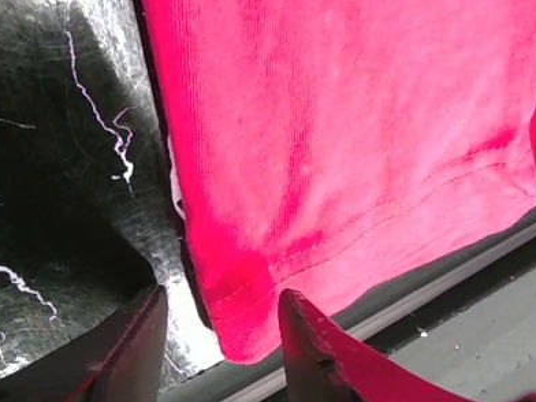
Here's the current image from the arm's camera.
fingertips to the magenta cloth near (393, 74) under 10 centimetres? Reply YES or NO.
YES
